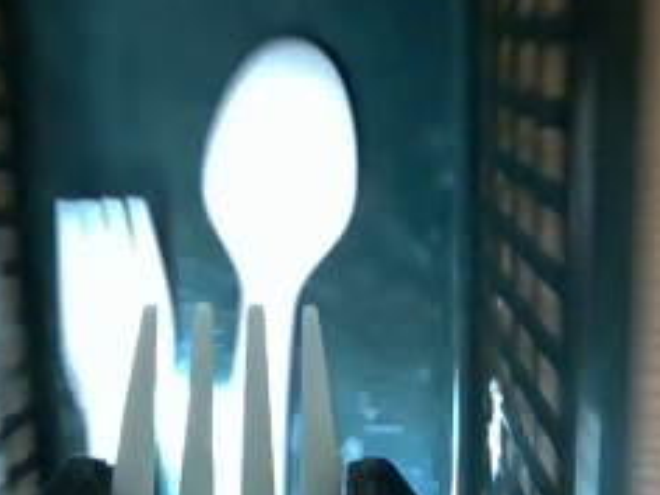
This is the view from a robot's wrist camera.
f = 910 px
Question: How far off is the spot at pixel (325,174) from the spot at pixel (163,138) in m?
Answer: 0.038 meters

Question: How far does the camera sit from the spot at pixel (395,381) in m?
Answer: 0.219 meters

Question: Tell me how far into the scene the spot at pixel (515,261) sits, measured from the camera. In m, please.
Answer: 0.193 meters

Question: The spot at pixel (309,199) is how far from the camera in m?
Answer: 0.206 meters

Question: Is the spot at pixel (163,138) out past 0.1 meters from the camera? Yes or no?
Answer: yes

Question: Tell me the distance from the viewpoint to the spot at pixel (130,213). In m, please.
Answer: 0.210 meters

